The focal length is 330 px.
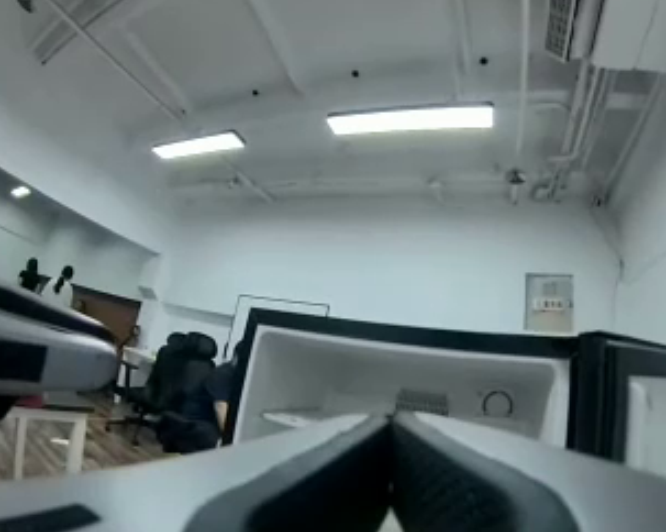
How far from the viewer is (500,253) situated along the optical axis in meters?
2.951

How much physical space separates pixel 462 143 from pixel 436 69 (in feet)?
2.670

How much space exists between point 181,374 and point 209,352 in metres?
0.318

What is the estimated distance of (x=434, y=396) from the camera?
0.500 m

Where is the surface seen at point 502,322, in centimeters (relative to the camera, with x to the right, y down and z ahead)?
(152.7, 53.8, 275.7)

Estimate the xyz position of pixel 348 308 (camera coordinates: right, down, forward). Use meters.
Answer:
(0.152, 0.444, 3.416)

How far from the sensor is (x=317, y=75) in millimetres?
2678

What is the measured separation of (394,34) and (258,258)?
2902mm

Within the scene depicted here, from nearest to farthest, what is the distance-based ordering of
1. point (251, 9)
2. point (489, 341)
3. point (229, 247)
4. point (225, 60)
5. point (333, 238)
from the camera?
point (489, 341), point (251, 9), point (225, 60), point (333, 238), point (229, 247)

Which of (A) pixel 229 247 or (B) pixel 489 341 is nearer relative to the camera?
(B) pixel 489 341

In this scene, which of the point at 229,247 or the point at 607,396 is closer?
the point at 607,396

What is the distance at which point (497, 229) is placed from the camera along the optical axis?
3035 mm

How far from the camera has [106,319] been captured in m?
4.620

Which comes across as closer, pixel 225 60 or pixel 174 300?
pixel 225 60

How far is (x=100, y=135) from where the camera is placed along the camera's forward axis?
3775 mm

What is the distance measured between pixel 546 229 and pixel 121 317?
18.408 ft

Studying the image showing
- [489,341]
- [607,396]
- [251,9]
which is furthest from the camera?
[251,9]

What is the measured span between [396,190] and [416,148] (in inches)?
23.35

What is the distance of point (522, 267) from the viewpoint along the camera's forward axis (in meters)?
2.829

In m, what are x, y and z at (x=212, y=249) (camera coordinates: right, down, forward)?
(-1.638, -0.209, 4.462)

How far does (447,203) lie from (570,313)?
1678mm

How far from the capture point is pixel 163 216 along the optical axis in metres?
4.730

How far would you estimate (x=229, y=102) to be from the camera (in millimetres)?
3238
